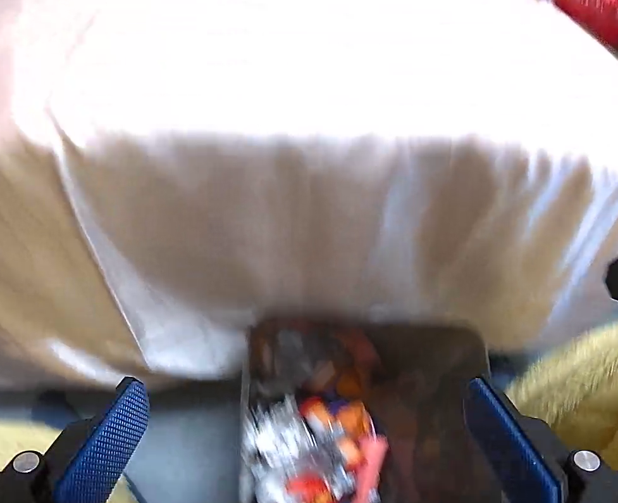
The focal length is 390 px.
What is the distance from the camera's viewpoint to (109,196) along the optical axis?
173 millimetres

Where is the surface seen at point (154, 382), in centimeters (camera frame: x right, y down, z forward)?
(-14.6, 12.2, 33.2)

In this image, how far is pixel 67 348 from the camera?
0.879ft

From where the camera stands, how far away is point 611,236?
0.924 feet

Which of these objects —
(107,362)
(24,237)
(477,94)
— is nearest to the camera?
(24,237)

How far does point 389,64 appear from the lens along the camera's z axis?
8.20 inches

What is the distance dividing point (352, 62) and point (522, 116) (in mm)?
111

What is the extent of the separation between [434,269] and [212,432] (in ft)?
1.079

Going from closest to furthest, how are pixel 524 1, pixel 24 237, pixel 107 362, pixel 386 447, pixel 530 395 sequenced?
pixel 24 237 → pixel 107 362 → pixel 530 395 → pixel 386 447 → pixel 524 1

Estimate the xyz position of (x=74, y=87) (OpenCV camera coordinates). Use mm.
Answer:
(-114, -82, 154)

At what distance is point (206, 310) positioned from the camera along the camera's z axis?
0.272 meters

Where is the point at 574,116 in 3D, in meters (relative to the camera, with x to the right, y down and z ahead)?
(0.202, -0.105, 0.234)

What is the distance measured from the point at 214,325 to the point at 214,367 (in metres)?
0.064

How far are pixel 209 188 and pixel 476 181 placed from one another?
5.82 inches

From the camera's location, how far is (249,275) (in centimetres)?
24.5

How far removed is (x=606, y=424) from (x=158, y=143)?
38.3cm

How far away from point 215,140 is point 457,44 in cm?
21.2

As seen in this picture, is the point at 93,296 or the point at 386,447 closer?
the point at 93,296

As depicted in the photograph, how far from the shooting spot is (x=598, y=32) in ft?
1.476

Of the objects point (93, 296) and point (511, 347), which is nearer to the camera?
point (93, 296)

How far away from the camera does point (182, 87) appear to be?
16.3cm

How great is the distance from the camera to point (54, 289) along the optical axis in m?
0.215

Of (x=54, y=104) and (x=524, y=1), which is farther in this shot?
(x=524, y=1)
